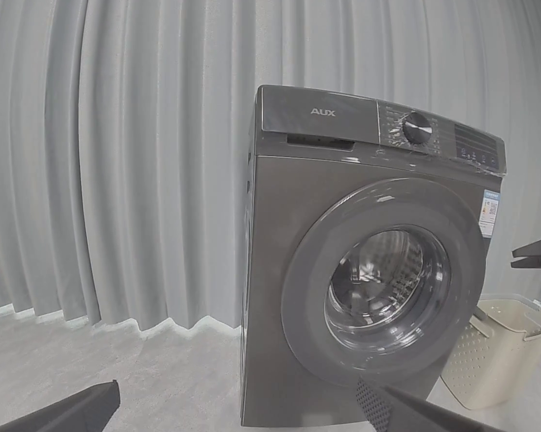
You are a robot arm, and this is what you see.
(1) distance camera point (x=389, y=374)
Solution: 563 mm.
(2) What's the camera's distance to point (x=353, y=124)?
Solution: 440 mm.
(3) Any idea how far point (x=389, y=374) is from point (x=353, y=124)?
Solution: 608 mm.
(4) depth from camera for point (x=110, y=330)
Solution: 910 mm.
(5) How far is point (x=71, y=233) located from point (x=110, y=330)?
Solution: 475 mm.
